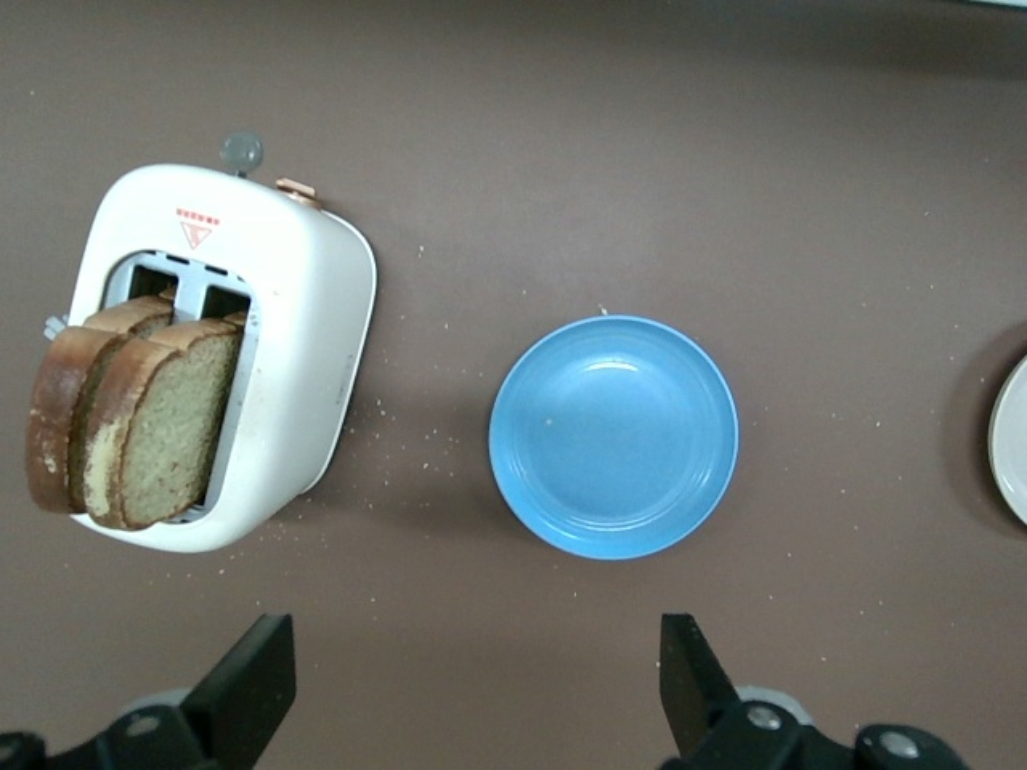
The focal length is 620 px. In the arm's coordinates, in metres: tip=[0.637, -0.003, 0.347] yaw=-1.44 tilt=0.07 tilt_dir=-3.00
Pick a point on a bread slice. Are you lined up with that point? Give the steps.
Bread slice: at (162, 397)
Going straight down, the gripper lands at: (506, 406)
Error right in the image ≈ -0.161 m
Error up in the image ≈ 0.040 m
Image right, in the arm's axes = (cos(yaw), sin(yaw)) = (cos(-1.44), sin(-1.44)) = (0.130, -0.991)
Image up, in the arm's axes = (-sin(yaw), cos(yaw)) = (0.991, 0.130)
Move = error right * image right + error up * image up = -0.161 * (0.130, -0.991) + 0.040 * (0.991, 0.130) = (0.019, 0.165) m
Goal = tip + move = (0.637, -0.003) + (0.019, 0.165) = (0.656, 0.162) m
Length of the move = sqrt(0.019^2 + 0.165^2) = 0.166 m
Lined up (within 0.02 m)? 0.166 >= 0.02, so no
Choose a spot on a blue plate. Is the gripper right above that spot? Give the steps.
Blue plate: at (615, 425)
Going straight down, the gripper lands at: (506, 406)
Error right in the image ≈ 0.088 m
Error up in the image ≈ -0.021 m
Image right, in the arm's axes = (cos(yaw), sin(yaw)) = (cos(-1.44), sin(-1.44)) = (0.130, -0.991)
Image up, in the arm's axes = (-sin(yaw), cos(yaw)) = (0.991, 0.130)
Move = error right * image right + error up * image up = 0.088 * (0.130, -0.991) + (-0.021) * (0.991, 0.130) = (-0.009, -0.090) m
Goal = tip + move = (0.637, -0.003) + (-0.009, -0.090) = (0.628, -0.093) m
Length of the move = sqrt((-0.009)^2 + (-0.090)^2) = 0.090 m
Lined up (within 0.02 m)? 0.090 >= 0.02, so no
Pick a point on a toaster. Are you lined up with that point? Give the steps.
Toaster: at (236, 244)
Going straight down, the gripper lands at: (506, 406)
Error right in the image ≈ -0.142 m
Error up in the image ≈ 0.117 m
Image right, in the arm's axes = (cos(yaw), sin(yaw)) = (cos(-1.44), sin(-1.44)) = (0.130, -0.991)
Image up, in the arm's axes = (-sin(yaw), cos(yaw)) = (0.991, 0.130)
Move = error right * image right + error up * image up = -0.142 * (0.130, -0.991) + 0.117 * (0.991, 0.130) = (0.097, 0.156) m
Goal = tip + move = (0.637, -0.003) + (0.097, 0.156) = (0.734, 0.153) m
Length of the move = sqrt(0.097^2 + 0.156^2) = 0.184 m
Lined up (within 0.02 m)? 0.184 >= 0.02, so no
